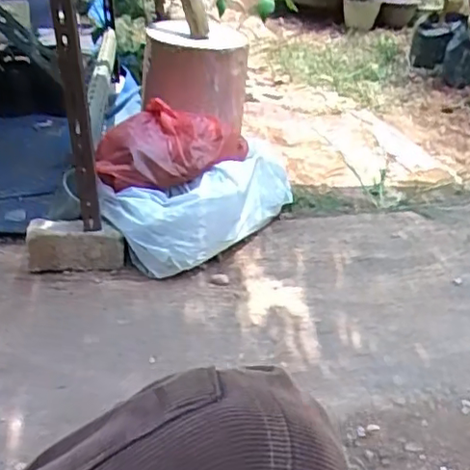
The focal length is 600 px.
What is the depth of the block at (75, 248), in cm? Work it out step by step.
Opposite edges: (26, 245), (124, 242)
Real size ≈ 20.4 cm
Apparent size = sqrt((124 - 26)^2 + (245 - 242)^2) = 98 px
Distance = focal length * real size / apparent size = 600 * 20.4 / 98 = 124.9 cm
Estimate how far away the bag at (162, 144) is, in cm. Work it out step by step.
Opposite edges: (100, 180), (229, 125)
Real size ≈ 30.8 cm
Apparent size = sqrt((229 - 100)^2 + (180 - 125)^2) = 140 px
Distance = focal length * real size / apparent size = 600 * 30.8 / 140 = 132.0 cm
